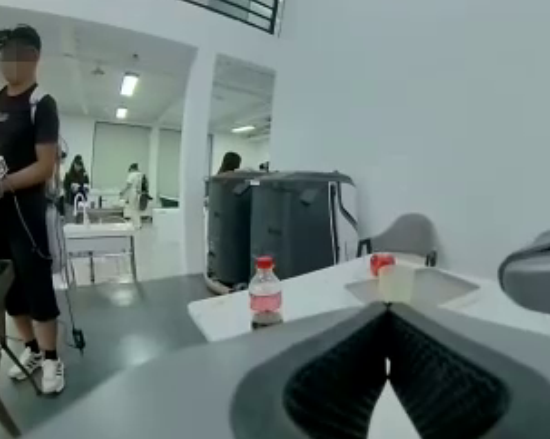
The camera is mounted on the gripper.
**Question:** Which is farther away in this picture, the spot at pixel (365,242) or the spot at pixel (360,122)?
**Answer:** the spot at pixel (360,122)

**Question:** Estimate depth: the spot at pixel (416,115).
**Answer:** approx. 1.60 m

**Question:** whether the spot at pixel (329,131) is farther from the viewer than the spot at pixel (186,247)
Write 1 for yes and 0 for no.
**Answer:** 0

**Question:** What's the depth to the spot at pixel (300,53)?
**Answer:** approx. 2.69 m

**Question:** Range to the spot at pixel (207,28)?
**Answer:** approx. 2.64 m

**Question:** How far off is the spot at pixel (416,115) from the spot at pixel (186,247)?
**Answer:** approx. 2.53 m

